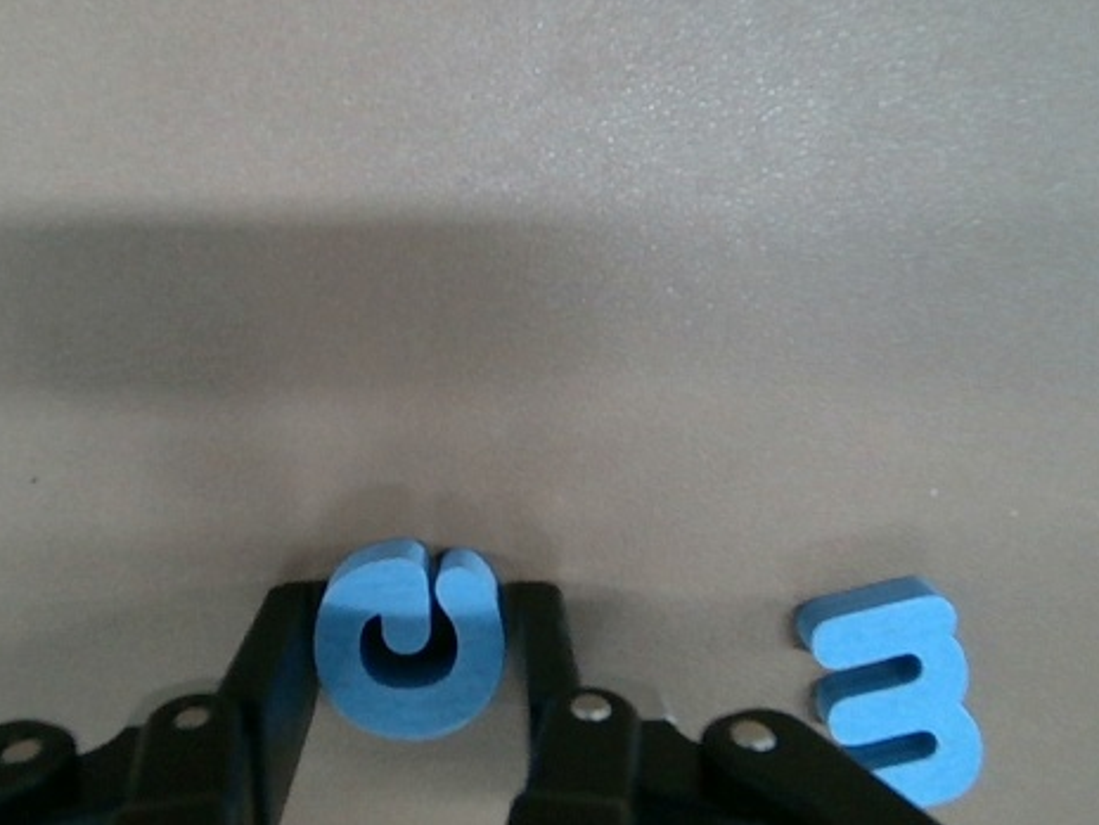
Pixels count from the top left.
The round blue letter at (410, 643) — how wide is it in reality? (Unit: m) I'd say 0.030 meters.
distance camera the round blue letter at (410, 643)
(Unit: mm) Roughly 145 millimeters.
